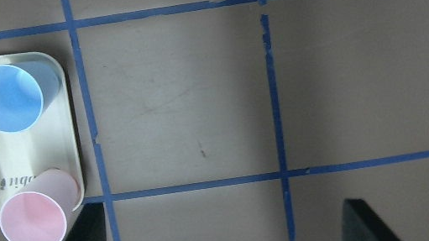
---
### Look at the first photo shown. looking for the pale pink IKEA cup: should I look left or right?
left

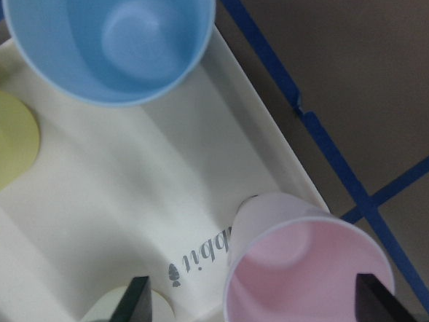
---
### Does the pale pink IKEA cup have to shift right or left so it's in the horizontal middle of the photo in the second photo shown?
left

